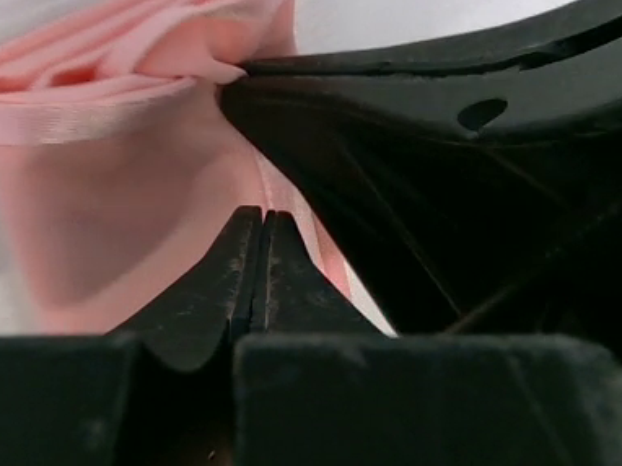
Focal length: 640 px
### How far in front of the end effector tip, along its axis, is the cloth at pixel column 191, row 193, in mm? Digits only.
9

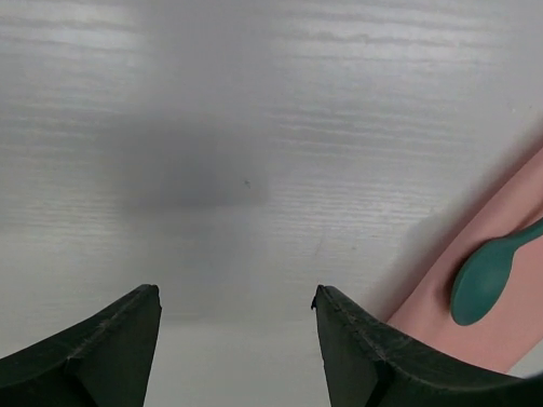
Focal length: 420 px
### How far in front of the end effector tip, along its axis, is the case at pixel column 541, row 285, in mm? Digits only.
40

